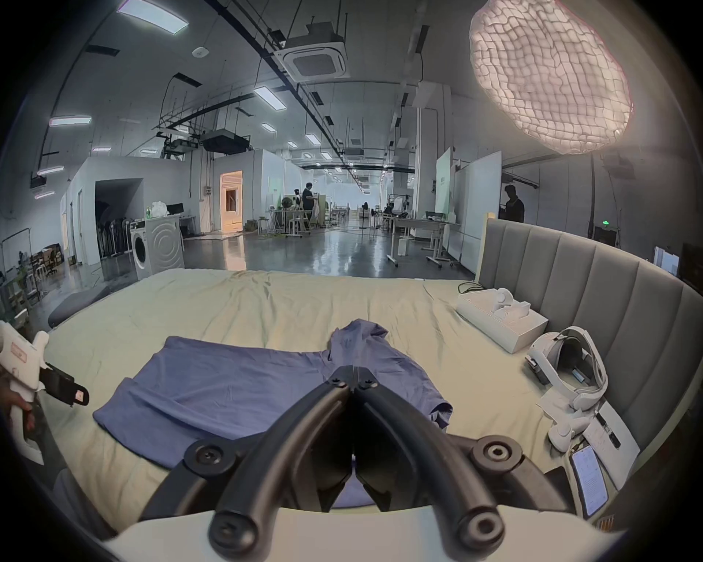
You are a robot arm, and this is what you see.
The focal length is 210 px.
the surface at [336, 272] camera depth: 109.0 in
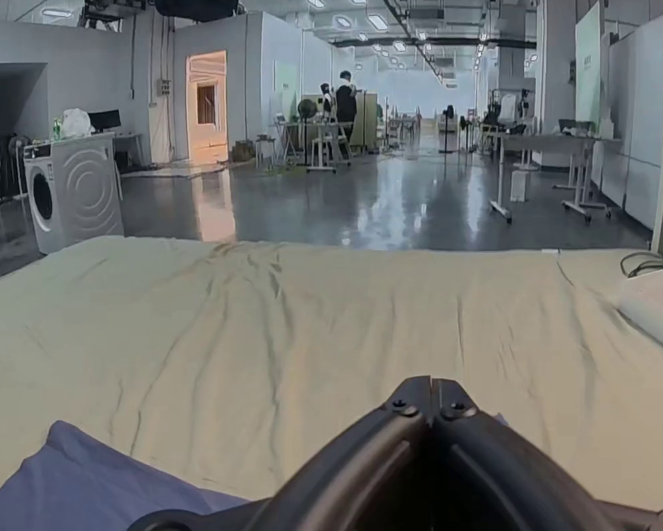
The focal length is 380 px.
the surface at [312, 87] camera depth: 281.2 in
